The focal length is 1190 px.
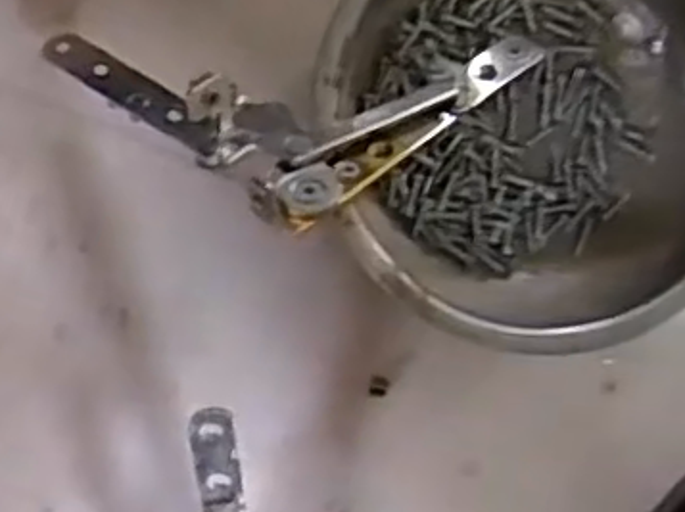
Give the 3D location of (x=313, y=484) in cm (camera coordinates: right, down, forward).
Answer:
(-1.3, 10.3, 53.4)

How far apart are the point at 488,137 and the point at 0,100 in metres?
0.211

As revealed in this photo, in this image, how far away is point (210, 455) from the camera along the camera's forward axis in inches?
18.61

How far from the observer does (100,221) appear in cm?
51.5

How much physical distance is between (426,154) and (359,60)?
4.9cm

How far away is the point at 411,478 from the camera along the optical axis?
53.9 centimetres

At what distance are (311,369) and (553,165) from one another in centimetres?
13.8

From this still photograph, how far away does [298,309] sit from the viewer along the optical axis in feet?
1.709

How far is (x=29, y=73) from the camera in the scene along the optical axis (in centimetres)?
50.5

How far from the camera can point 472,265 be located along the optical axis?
1.712ft

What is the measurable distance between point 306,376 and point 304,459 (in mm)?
39

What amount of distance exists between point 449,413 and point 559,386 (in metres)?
0.052

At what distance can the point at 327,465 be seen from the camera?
0.532m

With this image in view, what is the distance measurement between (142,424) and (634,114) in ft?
0.840

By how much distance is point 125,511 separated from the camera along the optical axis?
52.0 cm

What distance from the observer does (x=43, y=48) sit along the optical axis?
0.502 meters

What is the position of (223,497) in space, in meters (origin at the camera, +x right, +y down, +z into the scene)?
(-0.049, 0.099, 0.480)

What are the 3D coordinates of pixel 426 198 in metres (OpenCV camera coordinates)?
(0.036, -0.025, 0.517)
